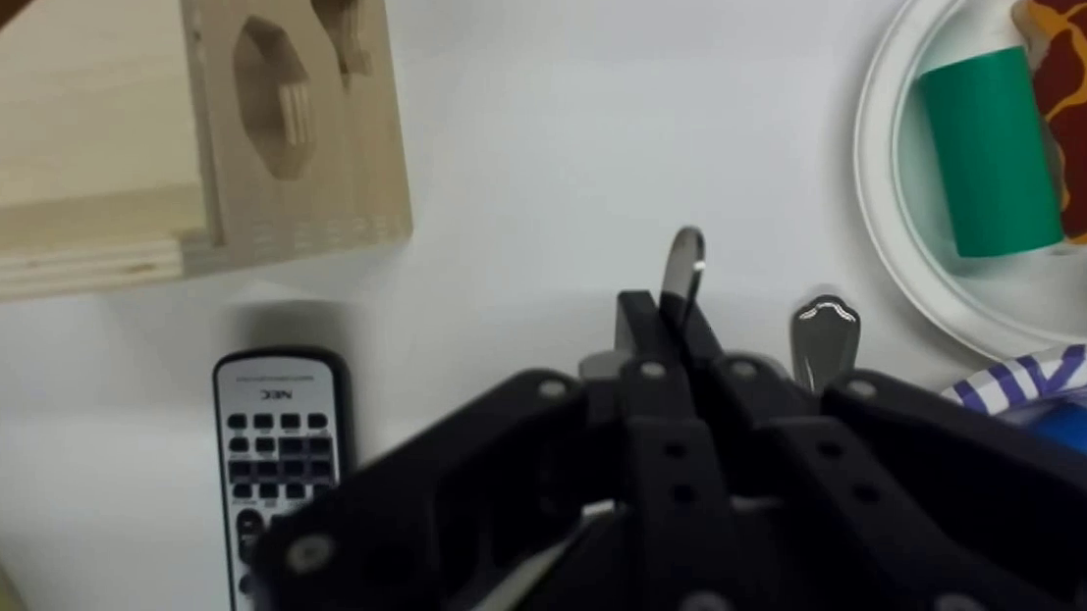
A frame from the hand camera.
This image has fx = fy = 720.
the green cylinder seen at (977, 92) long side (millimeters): 60
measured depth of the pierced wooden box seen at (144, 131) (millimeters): 144
